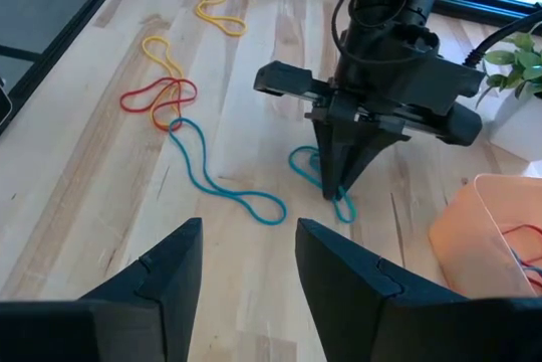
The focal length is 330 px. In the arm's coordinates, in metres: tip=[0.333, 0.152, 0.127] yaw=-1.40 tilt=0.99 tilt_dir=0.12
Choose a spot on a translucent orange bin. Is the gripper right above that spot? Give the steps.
Translucent orange bin: at (499, 204)
Where the gripper would land: (225, 328)
Offset right in the image ≈ 0.235 m
Offset up in the image ≈ 0.096 m
Image right, in the arm's axes = (cos(yaw), sin(yaw)) = (cos(-1.40), sin(-1.40)) = (0.170, -0.985)
Image up, in the arm's axes = (-sin(yaw), cos(yaw)) = (0.985, 0.170)
Move = offset right · image right + offset up · image up = 0.235 · (0.170, -0.985) + 0.096 · (0.985, 0.170) = (0.135, -0.215) m
New position = tip + move = (0.333, 0.152) + (0.135, -0.215) = (0.468, -0.063) m
Length of the move = √(0.135² + (-0.215)²) = 0.254 m
Lined up (within 0.02 m)? 0.254 ≥ 0.02, so no
